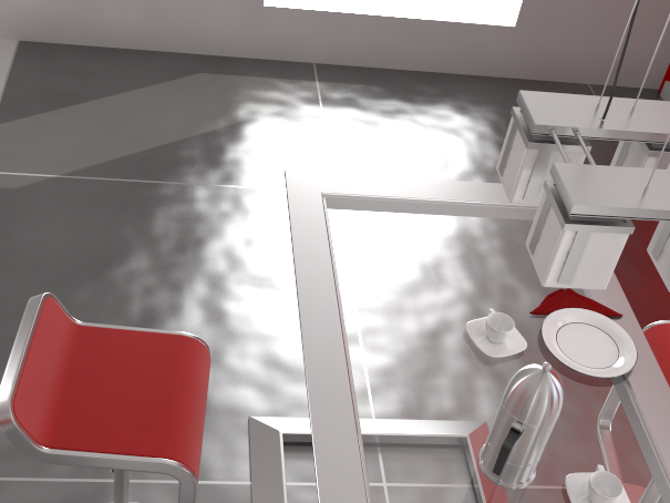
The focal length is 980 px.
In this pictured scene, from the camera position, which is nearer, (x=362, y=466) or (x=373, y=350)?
(x=362, y=466)

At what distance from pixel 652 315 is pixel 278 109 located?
1929mm

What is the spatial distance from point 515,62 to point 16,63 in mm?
2545

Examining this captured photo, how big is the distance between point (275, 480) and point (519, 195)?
5.48 ft

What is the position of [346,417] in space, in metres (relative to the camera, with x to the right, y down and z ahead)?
(0.02, 0.33, 1.97)

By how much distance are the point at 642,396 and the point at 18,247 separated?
2413 millimetres

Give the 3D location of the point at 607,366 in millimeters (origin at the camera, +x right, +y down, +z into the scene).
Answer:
(597, 250, 2193)

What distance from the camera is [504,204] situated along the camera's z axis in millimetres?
2605

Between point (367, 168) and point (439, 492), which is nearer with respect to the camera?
point (439, 492)

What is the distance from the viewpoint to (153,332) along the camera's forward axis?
7.93 ft

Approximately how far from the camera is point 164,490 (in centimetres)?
296

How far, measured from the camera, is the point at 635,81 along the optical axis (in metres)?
5.33

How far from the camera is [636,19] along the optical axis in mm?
5082

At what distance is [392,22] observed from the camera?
4.95 metres

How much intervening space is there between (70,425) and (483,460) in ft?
2.96

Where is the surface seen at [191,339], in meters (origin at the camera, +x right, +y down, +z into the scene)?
(-0.36, 0.22, 2.43)

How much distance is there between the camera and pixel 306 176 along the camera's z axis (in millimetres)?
2567

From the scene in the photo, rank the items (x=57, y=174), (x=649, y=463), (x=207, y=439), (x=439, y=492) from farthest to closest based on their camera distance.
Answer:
(x=57, y=174) > (x=207, y=439) > (x=649, y=463) > (x=439, y=492)

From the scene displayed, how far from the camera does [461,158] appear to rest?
4568 millimetres

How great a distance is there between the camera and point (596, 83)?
17.4 ft

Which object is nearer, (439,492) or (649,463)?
(439,492)

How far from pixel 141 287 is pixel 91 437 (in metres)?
1.48

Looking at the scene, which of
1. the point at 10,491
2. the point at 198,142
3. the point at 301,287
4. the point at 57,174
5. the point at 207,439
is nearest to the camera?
the point at 301,287
